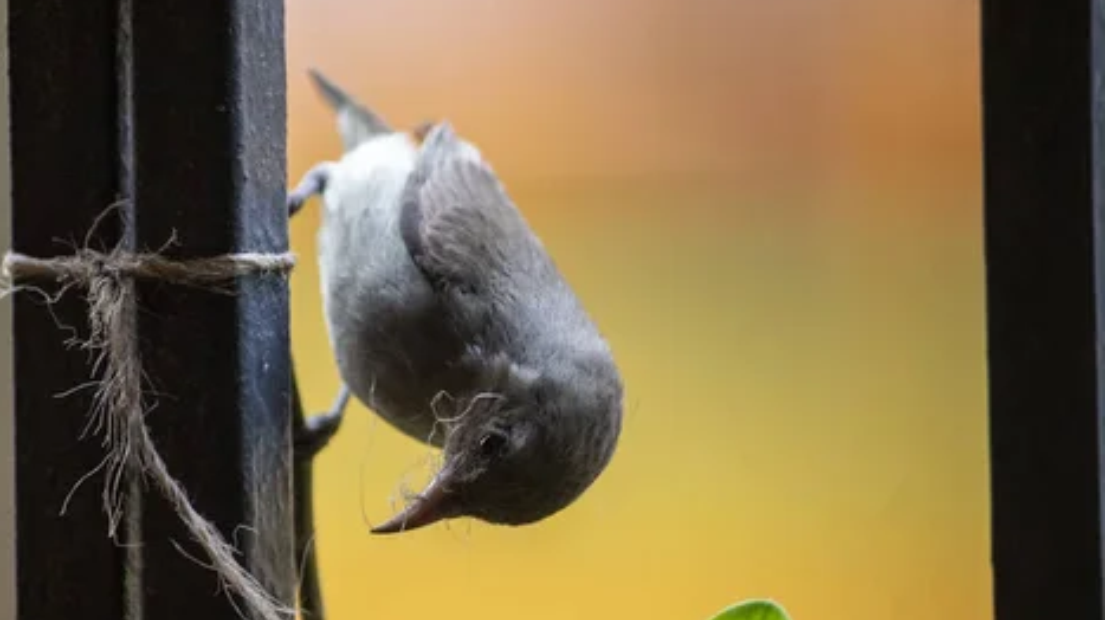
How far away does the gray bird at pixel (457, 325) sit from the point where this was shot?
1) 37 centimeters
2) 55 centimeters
1)
